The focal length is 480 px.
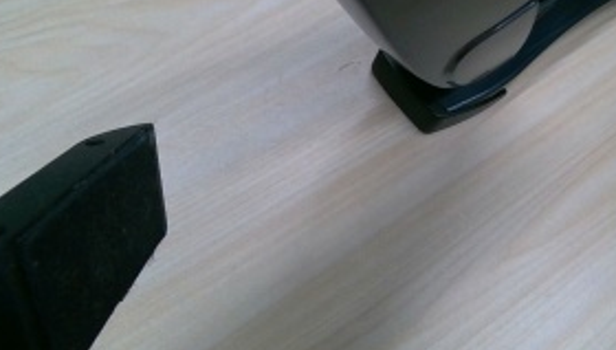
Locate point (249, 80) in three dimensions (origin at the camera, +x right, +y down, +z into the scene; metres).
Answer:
(-0.026, -0.043, 0.217)

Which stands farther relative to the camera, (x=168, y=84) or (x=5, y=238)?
(x=168, y=84)

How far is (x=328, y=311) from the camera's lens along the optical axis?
0.604 ft

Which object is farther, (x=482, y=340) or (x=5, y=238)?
(x=482, y=340)

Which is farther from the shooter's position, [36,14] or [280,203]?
[36,14]

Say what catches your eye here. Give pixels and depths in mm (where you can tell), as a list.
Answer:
- pale wood-grain worktop (115, 18): 223 mm
- black stapler (513, 42)

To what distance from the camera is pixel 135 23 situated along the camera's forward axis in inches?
8.76

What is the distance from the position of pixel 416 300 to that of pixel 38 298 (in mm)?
148

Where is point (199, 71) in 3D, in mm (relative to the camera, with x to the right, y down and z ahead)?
(-48, -46, 216)

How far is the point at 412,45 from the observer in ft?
0.39

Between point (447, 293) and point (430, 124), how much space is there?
0.239 feet

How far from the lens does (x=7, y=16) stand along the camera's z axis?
0.22 metres

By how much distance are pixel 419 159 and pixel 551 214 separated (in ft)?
0.21

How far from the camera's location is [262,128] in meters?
0.21

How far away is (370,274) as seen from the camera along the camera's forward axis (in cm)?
19.0

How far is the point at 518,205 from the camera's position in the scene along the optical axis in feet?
0.67

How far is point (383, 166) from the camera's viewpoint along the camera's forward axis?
0.21 meters

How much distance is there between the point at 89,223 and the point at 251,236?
0.12m
